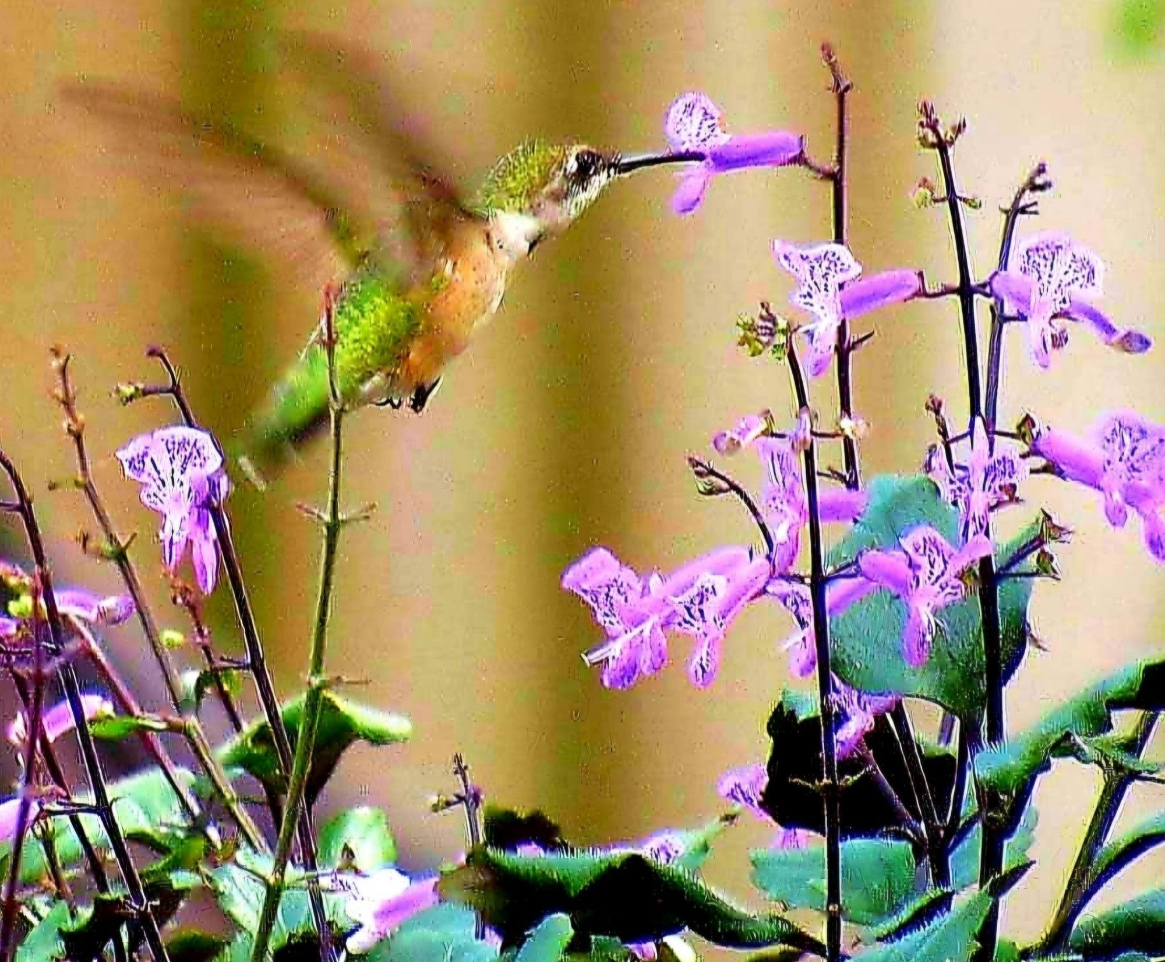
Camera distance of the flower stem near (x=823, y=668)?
The flower stem near (x=823, y=668) sits about 29.6 cm away.
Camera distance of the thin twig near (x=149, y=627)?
The thin twig near (x=149, y=627) sits about 32.1 cm away.
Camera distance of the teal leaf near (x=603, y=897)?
The teal leaf near (x=603, y=897) sits about 30.1 cm away.
